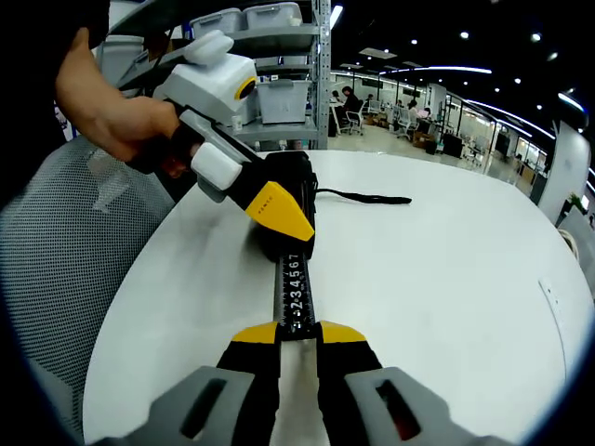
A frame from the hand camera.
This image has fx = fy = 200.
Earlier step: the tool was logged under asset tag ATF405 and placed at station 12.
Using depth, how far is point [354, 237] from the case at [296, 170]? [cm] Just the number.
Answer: 9.4
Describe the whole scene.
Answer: A gripper with yellow and black fingers holds the end of a black strip marked with white numbers above a white table. A hand on the left holds a white, black and yellow device near the other end of the strip. Behind the table are metal shelves with plastic bins and an open office with people sitting at desks.
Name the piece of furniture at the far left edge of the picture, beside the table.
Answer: A grey mesh chair
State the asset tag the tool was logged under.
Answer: ATF405
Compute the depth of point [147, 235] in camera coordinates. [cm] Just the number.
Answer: 23.1
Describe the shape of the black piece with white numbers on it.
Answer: It is a long, narrow, flat strip.
